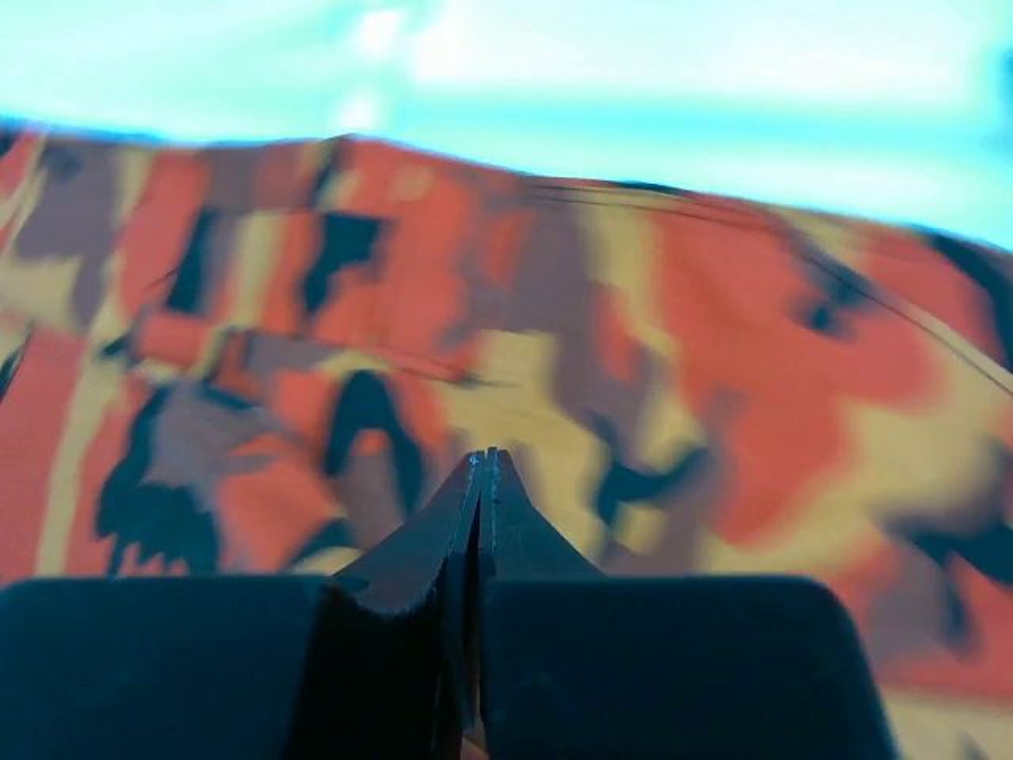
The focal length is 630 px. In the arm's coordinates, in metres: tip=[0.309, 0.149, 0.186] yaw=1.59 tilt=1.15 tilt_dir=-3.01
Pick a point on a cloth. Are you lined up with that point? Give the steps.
Cloth: at (261, 341)
Spot straight below the gripper: (579, 506)
Error right in the picture ≈ -0.169 m
Error up in the picture ≈ 0.092 m
Picture right, in the arm's axes = (cos(yaw), sin(yaw)) = (cos(1.59), sin(1.59)) = (-0.019, 1.000)
Picture up, in the arm's axes = (-sin(yaw), cos(yaw)) = (-1.000, -0.019)
Move = error right × picture right + error up × picture up = -0.169 × (-0.019, 1.000) + 0.092 × (-1.000, -0.019) = (-0.089, -0.171) m
Target = tip + move = (0.309, 0.149) + (-0.089, -0.171) = (0.220, -0.022) m
Distance to move = √((-0.089)² + (-0.171)²) = 0.193 m
Lined up (within 0.02 m)? 0.193 ≥ 0.02, so no
